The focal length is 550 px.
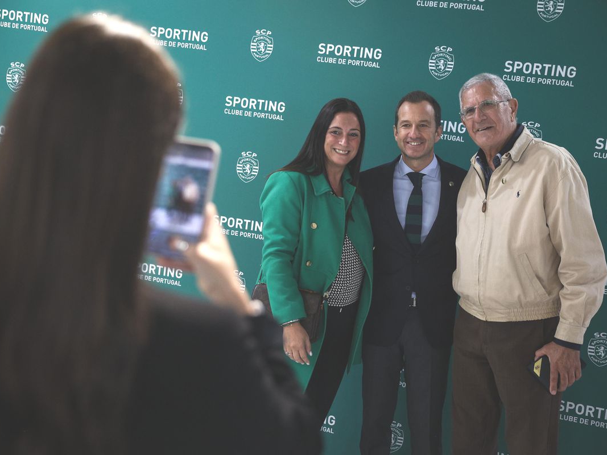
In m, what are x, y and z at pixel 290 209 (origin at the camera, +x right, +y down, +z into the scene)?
(-0.06, -0.08, 2.51)

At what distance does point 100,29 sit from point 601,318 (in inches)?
117

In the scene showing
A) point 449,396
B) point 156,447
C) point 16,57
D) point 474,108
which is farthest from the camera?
point 16,57

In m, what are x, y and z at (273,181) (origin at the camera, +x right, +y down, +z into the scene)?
(-0.14, -0.22, 2.59)

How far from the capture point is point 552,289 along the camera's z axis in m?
2.31

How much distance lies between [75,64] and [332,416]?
301 cm

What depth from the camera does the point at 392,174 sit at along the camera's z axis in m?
2.69

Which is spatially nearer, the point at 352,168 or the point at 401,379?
the point at 352,168

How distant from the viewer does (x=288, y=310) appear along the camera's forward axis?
2.42 metres

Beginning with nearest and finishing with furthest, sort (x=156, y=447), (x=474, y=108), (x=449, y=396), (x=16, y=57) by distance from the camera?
(x=156, y=447), (x=474, y=108), (x=449, y=396), (x=16, y=57)

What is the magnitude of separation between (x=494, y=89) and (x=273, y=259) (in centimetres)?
126

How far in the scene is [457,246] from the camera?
2517 mm

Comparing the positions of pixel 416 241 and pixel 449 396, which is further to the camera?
pixel 449 396

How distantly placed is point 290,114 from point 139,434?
271 centimetres

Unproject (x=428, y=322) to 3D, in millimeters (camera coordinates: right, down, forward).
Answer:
(583, 443, 2549)

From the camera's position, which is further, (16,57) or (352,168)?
(16,57)

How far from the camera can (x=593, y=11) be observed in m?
2.81

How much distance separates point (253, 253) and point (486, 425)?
1.64m

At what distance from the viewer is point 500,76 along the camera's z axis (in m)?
2.95

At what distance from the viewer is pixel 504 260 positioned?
2319mm

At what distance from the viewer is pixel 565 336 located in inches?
87.5

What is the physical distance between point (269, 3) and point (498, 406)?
2.56m

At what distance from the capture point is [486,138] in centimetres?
246
